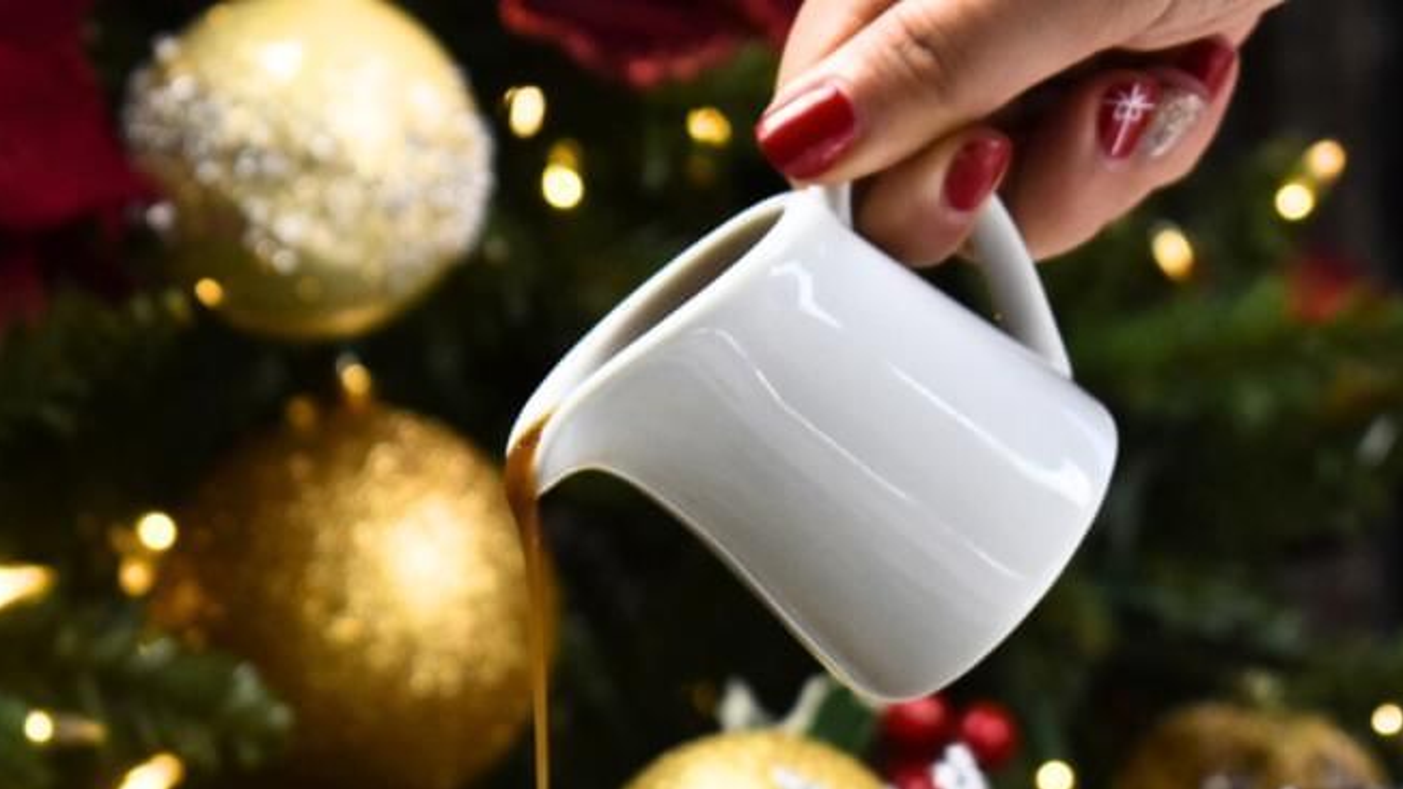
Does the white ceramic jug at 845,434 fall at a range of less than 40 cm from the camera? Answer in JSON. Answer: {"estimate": false}
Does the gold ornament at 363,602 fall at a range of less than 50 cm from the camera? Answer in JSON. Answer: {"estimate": false}
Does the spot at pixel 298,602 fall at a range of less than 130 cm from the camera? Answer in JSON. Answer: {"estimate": true}
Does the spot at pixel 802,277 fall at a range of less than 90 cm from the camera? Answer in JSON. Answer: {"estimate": true}
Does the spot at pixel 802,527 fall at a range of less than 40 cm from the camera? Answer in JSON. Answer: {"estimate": false}
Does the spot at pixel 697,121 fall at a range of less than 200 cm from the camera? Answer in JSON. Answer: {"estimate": true}
